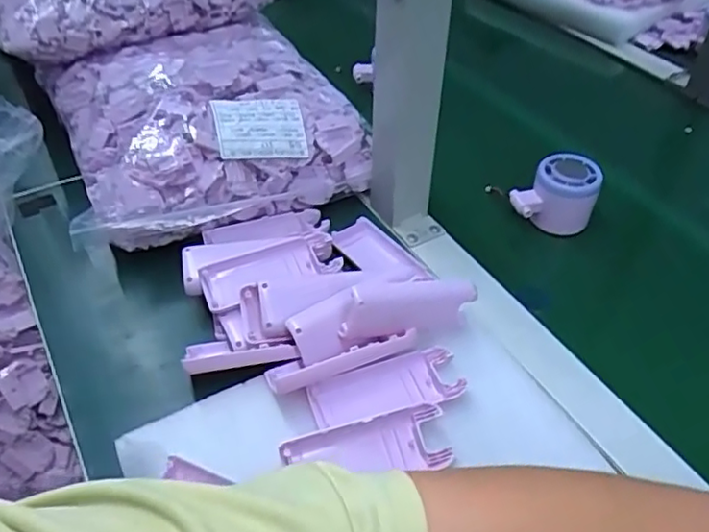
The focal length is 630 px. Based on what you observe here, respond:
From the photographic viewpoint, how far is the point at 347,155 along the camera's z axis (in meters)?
0.574

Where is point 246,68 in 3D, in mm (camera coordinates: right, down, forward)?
(-101, -185, 587)

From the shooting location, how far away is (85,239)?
0.492 meters

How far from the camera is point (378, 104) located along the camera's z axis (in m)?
0.542

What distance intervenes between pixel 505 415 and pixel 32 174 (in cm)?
48.7

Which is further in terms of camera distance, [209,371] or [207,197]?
[207,197]

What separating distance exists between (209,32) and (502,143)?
73.0cm

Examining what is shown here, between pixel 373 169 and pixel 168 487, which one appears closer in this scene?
pixel 168 487

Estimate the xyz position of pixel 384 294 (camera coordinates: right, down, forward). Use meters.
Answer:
(0.021, 0.019, 0.426)

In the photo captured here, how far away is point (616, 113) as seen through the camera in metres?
1.257

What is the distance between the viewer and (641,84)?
2.961 feet

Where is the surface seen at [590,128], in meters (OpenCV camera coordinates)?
(0.493, -0.288, 1.312)

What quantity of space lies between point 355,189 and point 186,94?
171 millimetres

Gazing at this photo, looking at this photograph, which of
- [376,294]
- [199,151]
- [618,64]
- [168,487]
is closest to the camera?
[168,487]

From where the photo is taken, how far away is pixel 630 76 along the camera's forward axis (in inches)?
35.43

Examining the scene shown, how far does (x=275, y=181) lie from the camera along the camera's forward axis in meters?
0.544

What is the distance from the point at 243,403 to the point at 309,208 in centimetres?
20.8

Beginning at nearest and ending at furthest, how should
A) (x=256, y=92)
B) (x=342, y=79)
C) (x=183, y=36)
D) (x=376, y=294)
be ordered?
1. (x=376, y=294)
2. (x=256, y=92)
3. (x=183, y=36)
4. (x=342, y=79)

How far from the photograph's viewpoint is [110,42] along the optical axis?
0.608m

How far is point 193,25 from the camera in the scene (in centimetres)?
64.6

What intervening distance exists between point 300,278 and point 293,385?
0.264 feet

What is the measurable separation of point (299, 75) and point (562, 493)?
1.544 ft

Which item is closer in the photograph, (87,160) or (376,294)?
(376,294)
